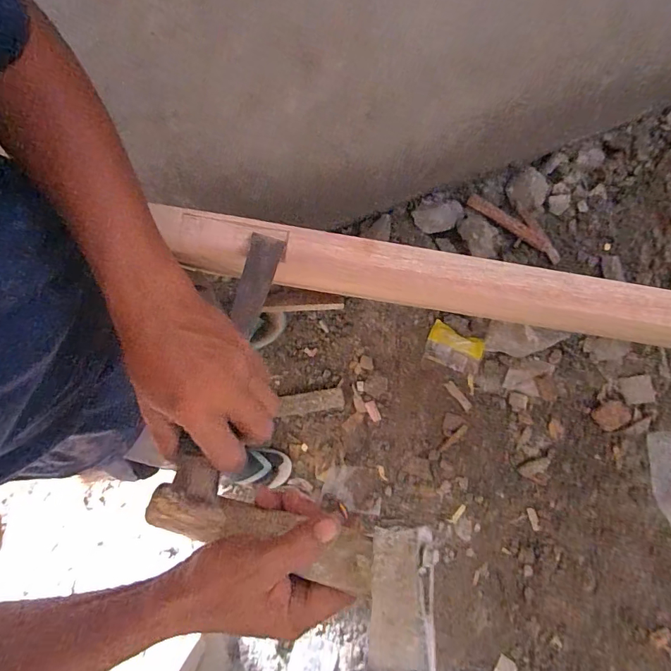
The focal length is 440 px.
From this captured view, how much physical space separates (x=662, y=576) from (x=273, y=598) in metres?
1.27

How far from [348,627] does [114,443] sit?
873 millimetres

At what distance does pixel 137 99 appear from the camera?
0.52 meters

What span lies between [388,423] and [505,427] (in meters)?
0.31

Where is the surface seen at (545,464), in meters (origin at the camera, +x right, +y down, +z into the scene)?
(0.546, 0.332, 1.165)

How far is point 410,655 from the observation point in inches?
9.52

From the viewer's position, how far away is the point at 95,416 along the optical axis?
17.92 inches

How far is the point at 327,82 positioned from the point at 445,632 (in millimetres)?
1210

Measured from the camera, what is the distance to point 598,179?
1.26 meters

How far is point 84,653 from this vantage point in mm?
312

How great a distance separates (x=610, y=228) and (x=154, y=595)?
4.531 ft

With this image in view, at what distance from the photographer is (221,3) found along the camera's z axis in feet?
1.51

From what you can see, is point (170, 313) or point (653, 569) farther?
point (653, 569)

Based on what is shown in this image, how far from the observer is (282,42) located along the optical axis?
1.805ft

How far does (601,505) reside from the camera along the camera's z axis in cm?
115.1

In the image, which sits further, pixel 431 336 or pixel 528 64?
pixel 431 336

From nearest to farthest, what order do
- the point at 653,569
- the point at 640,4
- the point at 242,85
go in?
the point at 242,85 < the point at 640,4 < the point at 653,569

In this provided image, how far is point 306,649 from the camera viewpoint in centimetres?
105.1

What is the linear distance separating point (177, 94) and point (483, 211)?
88.3 cm

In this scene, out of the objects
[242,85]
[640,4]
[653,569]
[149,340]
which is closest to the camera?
[149,340]

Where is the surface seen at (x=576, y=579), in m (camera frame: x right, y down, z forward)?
(0.595, 0.599, 1.120)

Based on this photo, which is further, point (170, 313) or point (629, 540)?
point (629, 540)

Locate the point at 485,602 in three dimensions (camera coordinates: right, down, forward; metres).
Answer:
(0.359, 0.637, 1.089)
